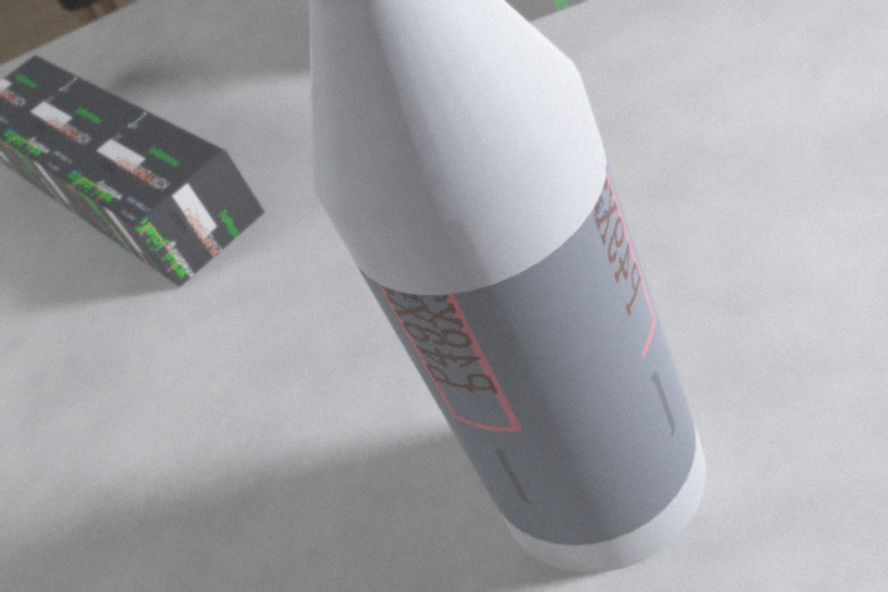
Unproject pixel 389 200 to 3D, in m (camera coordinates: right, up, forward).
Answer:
(-0.010, 0.018, 0.216)

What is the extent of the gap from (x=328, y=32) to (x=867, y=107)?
251 millimetres

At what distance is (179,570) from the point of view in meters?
0.359

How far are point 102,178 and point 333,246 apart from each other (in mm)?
106

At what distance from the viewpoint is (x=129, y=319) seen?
0.458 meters

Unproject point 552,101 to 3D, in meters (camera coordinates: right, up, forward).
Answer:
(0.021, 0.038, 0.218)

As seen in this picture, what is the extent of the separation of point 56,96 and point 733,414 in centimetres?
36.4

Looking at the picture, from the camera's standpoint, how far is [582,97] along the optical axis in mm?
226

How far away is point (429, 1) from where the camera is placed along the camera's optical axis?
0.203 meters

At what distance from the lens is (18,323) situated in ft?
1.587

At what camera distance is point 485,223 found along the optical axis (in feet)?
0.709

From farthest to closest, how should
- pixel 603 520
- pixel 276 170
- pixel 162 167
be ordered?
1. pixel 276 170
2. pixel 162 167
3. pixel 603 520

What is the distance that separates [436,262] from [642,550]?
12.1 cm

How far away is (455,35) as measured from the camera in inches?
8.09

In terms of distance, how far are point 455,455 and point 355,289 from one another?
95 millimetres

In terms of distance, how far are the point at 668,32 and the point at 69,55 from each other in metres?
0.362

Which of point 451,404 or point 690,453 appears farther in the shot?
point 690,453

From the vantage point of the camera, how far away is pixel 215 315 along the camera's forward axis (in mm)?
440

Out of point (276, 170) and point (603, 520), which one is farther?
point (276, 170)

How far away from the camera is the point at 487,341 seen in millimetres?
239

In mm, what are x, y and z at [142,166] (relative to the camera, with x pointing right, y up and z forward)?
(-124, 54, 464)

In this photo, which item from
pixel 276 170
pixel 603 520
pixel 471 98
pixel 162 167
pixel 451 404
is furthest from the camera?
pixel 276 170
